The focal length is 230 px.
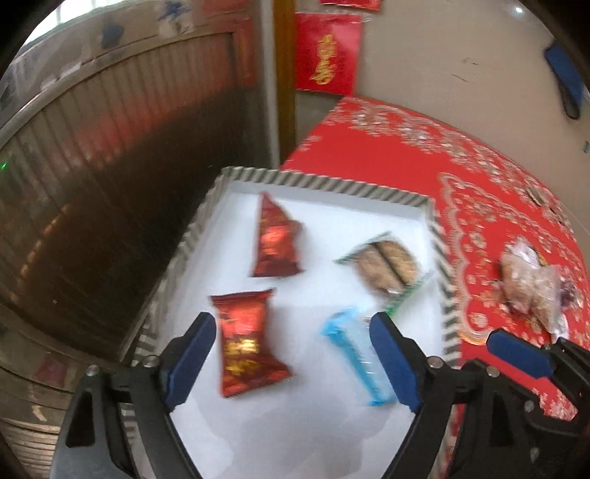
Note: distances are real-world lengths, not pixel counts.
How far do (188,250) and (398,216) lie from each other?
216 mm

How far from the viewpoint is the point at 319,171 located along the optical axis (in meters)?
0.282

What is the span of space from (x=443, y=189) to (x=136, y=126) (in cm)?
47.4

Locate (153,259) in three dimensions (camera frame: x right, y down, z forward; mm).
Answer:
(-267, 13, 377)

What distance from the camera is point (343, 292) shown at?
7.34 inches

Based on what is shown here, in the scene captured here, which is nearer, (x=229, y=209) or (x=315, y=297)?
(x=315, y=297)

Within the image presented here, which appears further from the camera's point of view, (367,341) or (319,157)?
(319,157)

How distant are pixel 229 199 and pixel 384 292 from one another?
0.183 metres

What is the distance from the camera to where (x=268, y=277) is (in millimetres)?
195

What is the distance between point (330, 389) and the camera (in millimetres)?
142

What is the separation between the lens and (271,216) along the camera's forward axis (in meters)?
0.181

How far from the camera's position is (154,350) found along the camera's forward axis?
0.449ft

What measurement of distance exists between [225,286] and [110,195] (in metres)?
0.248

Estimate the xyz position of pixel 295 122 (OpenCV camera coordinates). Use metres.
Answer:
(0.013, -0.434, 0.658)

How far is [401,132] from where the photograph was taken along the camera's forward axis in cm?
37.3

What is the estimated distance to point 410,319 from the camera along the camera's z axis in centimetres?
17.0

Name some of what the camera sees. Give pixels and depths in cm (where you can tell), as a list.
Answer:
- red envelope (326, 55)
- ribbed brown radiator cover (111, 166): 23.0 cm
- light blue packet (358, 361)
